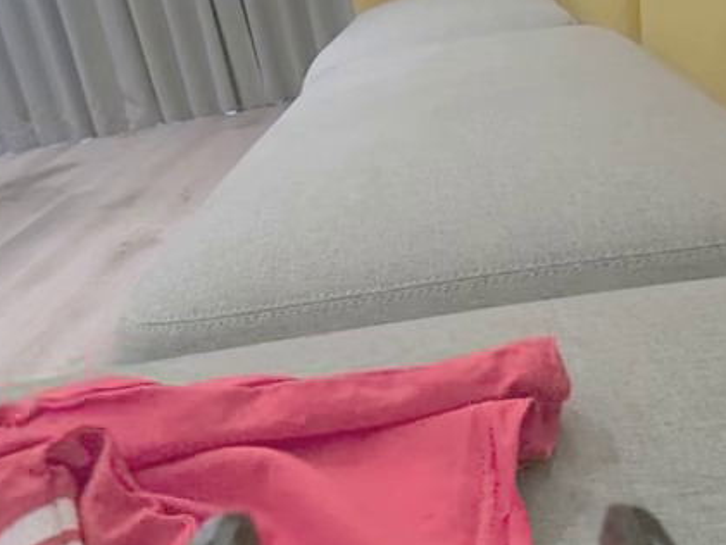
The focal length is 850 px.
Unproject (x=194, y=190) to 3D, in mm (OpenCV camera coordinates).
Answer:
(-477, -220, 2565)

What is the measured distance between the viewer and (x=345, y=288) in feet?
1.968

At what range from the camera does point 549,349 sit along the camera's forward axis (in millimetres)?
272

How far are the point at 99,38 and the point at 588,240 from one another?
347.9cm

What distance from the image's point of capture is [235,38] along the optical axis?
3.680m

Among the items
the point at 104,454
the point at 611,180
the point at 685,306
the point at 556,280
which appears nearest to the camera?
the point at 104,454

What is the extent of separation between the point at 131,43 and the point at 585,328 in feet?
11.849

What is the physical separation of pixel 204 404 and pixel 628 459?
5.42 inches

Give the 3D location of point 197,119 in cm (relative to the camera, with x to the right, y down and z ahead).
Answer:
(-66.2, -59.3, 370.6)

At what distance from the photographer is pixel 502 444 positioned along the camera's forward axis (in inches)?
9.50

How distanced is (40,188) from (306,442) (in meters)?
2.919

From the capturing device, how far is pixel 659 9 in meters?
1.324

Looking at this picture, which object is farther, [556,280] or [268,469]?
[556,280]

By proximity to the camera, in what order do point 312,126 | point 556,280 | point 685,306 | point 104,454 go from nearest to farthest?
point 104,454 → point 685,306 → point 556,280 → point 312,126

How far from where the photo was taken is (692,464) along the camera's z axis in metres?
0.252

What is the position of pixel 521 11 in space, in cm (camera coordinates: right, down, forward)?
(33.4, -53.1, 191.3)

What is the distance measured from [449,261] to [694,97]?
435 millimetres

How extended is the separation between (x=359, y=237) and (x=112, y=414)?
0.375 metres

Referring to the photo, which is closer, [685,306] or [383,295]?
[685,306]

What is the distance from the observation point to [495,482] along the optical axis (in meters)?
0.236

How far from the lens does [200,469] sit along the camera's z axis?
10.05 inches

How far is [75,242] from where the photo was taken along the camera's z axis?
2248 millimetres
